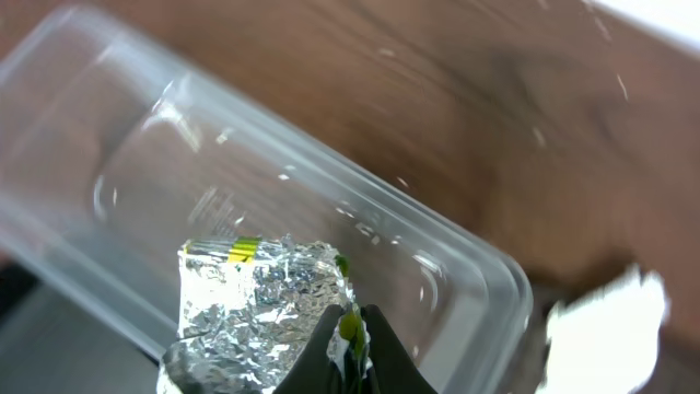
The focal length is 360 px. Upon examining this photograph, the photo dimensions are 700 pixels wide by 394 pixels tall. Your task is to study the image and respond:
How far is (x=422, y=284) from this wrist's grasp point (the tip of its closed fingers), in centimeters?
19.0

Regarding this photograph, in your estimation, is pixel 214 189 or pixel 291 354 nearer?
pixel 291 354

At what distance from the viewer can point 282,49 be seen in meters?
0.324

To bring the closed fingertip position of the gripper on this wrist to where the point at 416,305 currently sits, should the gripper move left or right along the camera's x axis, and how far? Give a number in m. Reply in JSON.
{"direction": "right", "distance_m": 0.049}

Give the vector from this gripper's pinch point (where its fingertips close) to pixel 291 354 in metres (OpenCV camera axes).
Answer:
(-0.016, 0.009, 0.002)

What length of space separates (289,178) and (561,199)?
0.736 ft

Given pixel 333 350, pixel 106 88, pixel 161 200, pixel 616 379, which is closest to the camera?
pixel 333 350

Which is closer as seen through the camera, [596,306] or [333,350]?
[333,350]

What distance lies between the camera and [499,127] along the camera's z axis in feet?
0.999

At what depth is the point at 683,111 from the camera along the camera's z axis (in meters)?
0.304

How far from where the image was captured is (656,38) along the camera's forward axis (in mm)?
320

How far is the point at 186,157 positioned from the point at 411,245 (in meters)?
0.201

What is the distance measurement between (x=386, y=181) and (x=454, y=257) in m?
0.081

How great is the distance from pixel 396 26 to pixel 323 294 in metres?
0.295

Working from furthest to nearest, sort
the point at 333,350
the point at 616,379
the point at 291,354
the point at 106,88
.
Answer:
1. the point at 106,88
2. the point at 616,379
3. the point at 291,354
4. the point at 333,350

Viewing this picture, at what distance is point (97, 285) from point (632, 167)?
44.5cm

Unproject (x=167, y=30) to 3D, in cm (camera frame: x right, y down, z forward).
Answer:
(-17.4, -15.7, 33.0)

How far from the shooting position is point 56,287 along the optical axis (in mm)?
276

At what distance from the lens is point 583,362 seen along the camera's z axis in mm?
239

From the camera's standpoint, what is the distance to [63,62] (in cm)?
32.3

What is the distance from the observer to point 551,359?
0.252 meters

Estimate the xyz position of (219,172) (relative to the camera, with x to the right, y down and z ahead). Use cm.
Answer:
(-11.1, -2.1, 29.6)

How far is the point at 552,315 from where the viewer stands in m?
0.263

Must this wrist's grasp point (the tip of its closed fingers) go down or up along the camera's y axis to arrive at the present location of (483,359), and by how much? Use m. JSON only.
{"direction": "down", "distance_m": 0.086}

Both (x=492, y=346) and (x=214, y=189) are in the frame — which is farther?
(x=214, y=189)

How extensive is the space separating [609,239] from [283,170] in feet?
0.883

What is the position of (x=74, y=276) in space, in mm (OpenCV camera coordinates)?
(-220, 62, 278)
